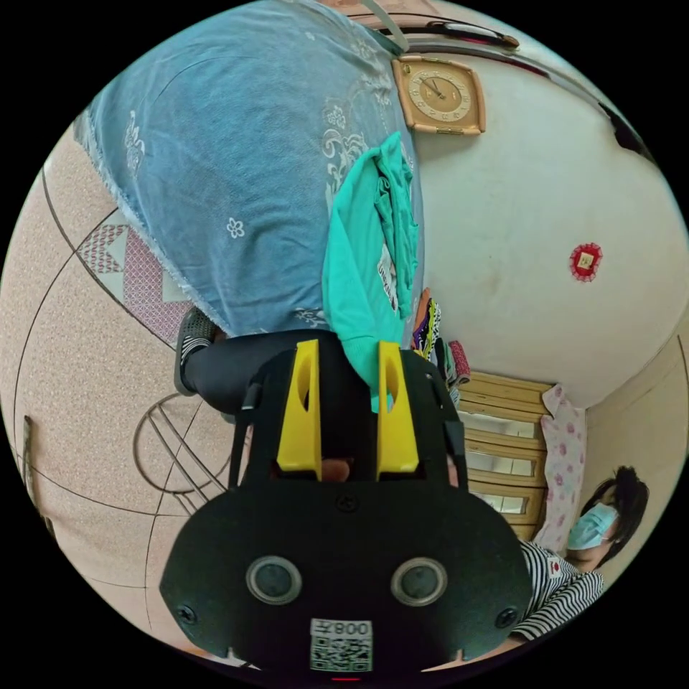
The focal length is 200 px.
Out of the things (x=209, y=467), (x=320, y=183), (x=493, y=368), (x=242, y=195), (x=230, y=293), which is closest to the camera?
(x=242, y=195)

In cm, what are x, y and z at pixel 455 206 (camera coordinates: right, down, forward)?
(83.4, -111.6, 119.1)

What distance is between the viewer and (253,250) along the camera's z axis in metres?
0.283

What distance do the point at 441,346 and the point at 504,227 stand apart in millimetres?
1517

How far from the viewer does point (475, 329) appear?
7.219 ft

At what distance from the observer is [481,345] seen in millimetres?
2384

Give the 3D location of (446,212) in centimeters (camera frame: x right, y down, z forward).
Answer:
(78.2, -109.4, 127.0)

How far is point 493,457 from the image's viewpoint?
7.673ft

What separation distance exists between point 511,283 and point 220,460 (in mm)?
2810

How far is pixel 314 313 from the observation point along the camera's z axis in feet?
1.374

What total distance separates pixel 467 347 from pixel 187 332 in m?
2.992

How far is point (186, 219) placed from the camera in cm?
23.0

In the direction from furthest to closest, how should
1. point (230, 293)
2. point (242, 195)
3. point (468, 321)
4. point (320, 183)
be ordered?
1. point (468, 321)
2. point (230, 293)
3. point (320, 183)
4. point (242, 195)

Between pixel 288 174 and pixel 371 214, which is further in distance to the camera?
pixel 371 214

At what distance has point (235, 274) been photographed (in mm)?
332

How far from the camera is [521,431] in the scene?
2.341 metres

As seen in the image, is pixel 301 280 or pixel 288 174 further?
pixel 301 280

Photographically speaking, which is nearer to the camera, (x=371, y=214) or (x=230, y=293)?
(x=230, y=293)

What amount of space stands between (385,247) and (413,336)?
3.860 ft

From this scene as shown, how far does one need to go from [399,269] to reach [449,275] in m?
1.330

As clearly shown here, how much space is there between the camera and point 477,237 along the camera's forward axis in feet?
4.348

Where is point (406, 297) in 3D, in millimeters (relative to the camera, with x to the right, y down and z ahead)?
(287, -259, 937)

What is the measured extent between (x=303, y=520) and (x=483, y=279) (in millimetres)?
2194
